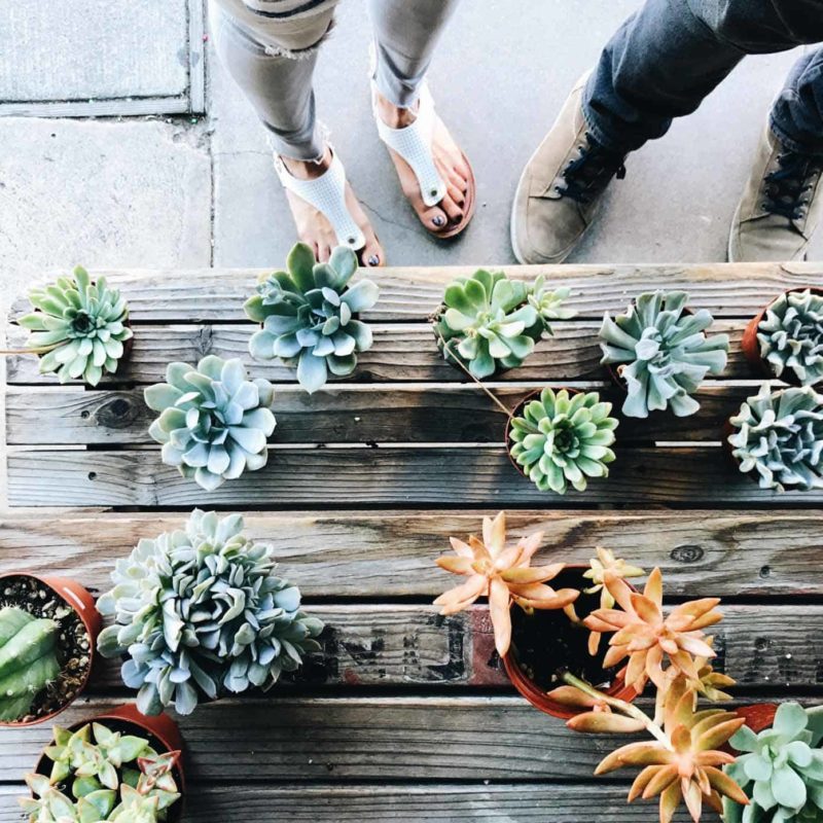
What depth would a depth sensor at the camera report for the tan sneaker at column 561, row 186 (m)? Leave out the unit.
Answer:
1.451
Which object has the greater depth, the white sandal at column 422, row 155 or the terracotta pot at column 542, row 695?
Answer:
white sandal
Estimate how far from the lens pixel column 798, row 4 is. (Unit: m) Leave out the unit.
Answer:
1.048
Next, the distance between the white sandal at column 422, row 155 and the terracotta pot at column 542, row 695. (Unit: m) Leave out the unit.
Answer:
0.709
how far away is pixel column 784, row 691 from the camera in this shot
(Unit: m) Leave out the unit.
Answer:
1.116
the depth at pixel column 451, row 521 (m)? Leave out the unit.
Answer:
1.134
